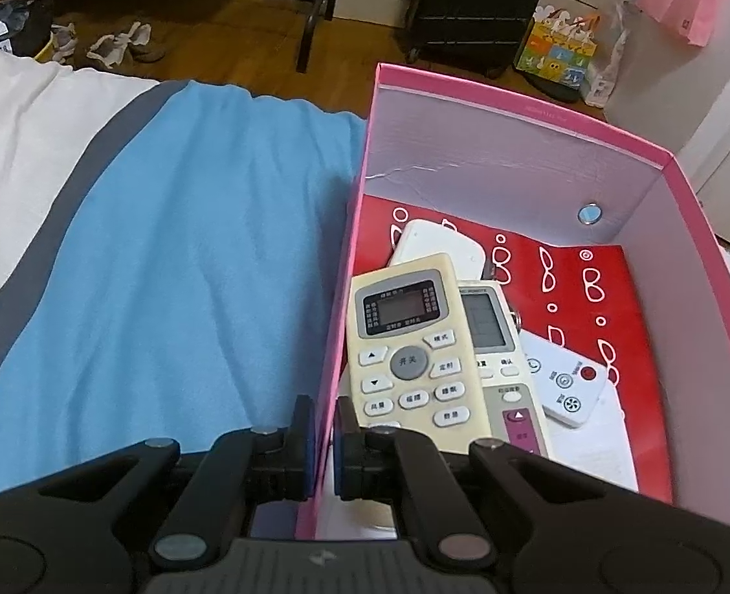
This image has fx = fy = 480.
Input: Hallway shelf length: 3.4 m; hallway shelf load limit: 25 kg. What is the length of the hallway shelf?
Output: The hallway shelf is 3.4 m long.
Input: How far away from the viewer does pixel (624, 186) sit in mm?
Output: The depth of pixel (624, 186) is 290 mm.
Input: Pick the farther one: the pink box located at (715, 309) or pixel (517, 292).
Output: Of the two, the pink box located at (715, 309) and pixel (517, 292), the farther is pixel (517, 292).
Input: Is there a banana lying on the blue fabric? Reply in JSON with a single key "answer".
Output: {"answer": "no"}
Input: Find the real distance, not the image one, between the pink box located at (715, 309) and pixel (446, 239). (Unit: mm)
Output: Between the pink box located at (715, 309) and pixel (446, 239), the distance is 164 mm.
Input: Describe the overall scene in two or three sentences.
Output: A gripper with dark jaws is at the edge of an open pink-rimmed box that holds several remote controls on a red patterned lining. The box sits next to blue, grey and white fabric that looks like bedding. Behind it is a wooden floor with shoes, a black object and some bags.
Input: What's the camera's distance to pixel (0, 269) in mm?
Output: The camera sees pixel (0, 269) at a depth of 231 mm.
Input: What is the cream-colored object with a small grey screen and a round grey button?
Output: A remote control
